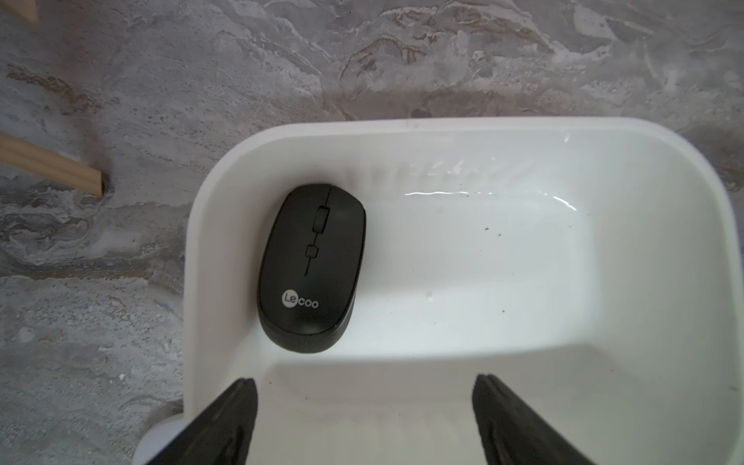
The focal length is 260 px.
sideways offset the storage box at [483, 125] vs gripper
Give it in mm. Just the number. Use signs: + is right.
+53
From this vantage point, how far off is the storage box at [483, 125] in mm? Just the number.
117
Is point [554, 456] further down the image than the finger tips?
yes
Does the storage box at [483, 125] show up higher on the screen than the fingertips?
yes
